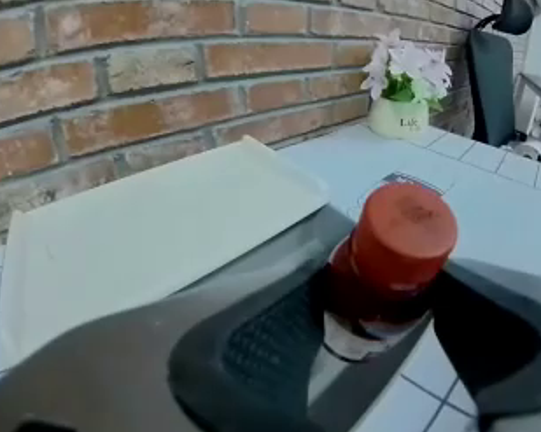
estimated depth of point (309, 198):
22 cm
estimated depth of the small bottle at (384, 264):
7 cm
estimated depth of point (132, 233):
21 cm
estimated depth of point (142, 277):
18 cm
